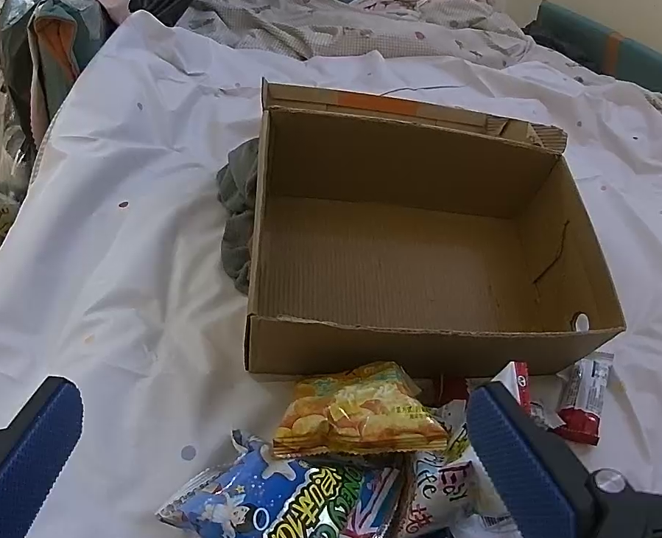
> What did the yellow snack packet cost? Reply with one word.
Unknown
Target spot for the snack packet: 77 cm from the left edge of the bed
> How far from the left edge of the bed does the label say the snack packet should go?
The label says it should go 77 cm from the left edge of the bed.
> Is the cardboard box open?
Yes, it's open.
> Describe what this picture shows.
An open cardboard box sits on a white sheet with several colourful snack packets in front of it, and two dark blue gripper fingers reach in from the sides.
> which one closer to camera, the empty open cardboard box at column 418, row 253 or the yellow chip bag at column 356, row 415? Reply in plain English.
The yellow chip bag is in front.
